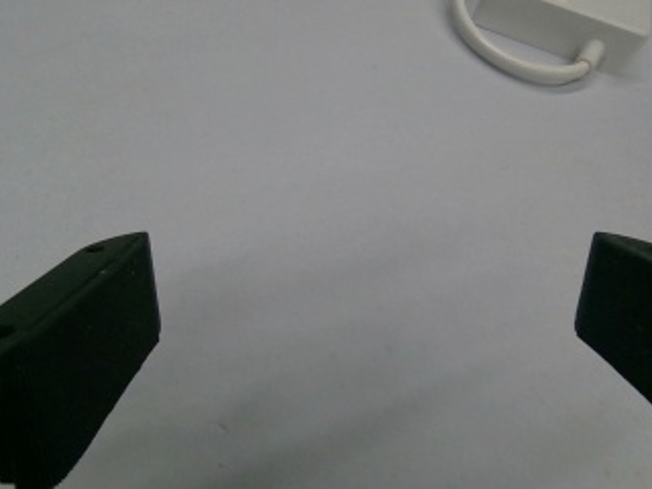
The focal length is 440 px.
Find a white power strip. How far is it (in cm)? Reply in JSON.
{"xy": [587, 31], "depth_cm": 22.8}
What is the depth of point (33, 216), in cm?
14.5
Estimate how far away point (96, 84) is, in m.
0.182
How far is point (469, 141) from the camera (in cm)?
19.3
